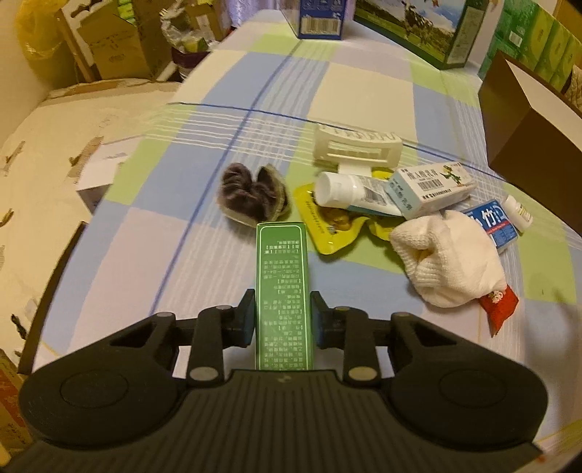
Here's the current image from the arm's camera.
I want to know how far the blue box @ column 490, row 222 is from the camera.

217 mm

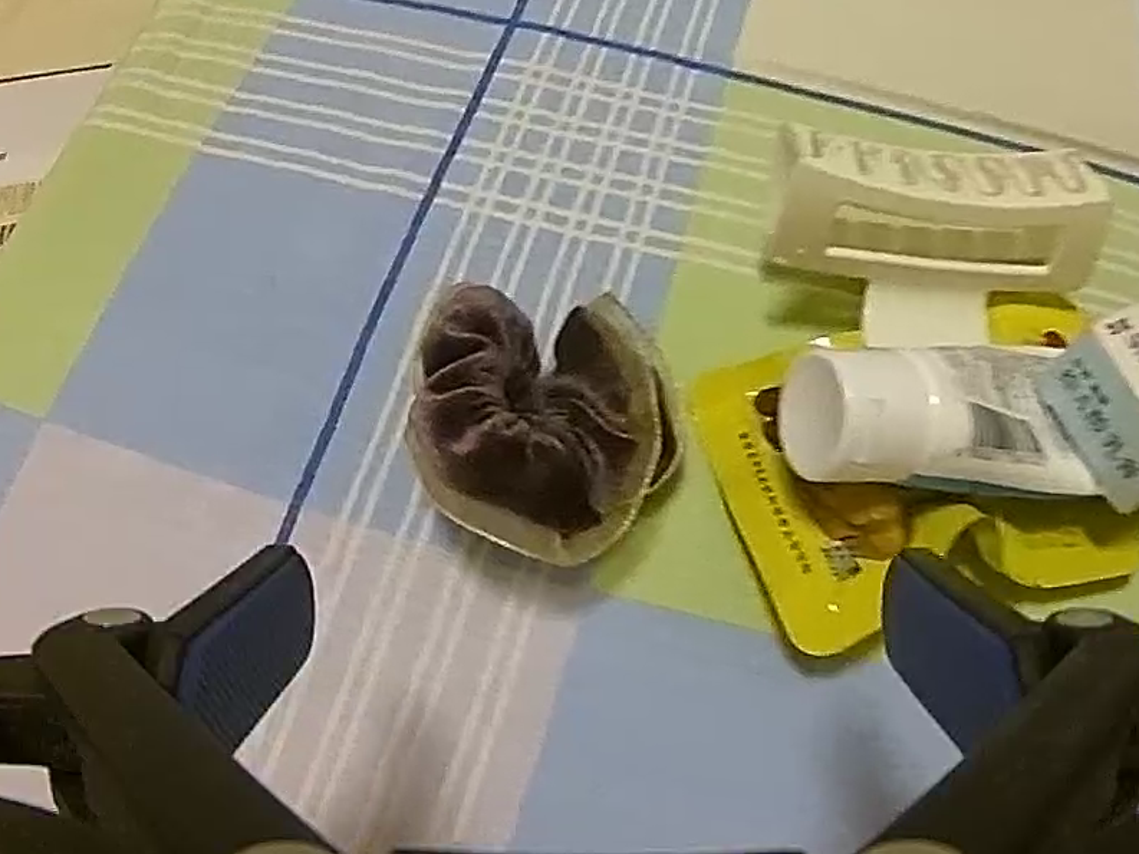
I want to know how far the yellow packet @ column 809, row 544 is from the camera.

233 mm

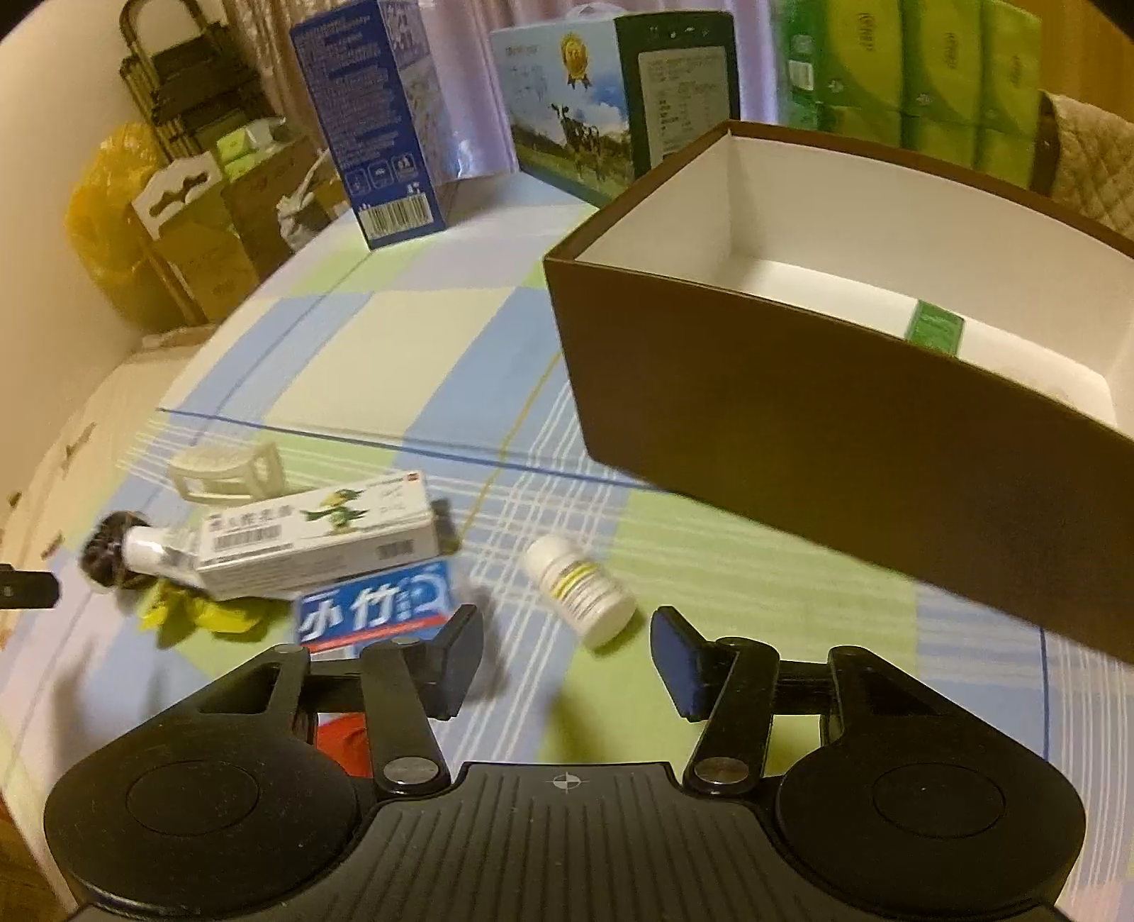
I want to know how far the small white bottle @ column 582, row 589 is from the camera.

206 mm

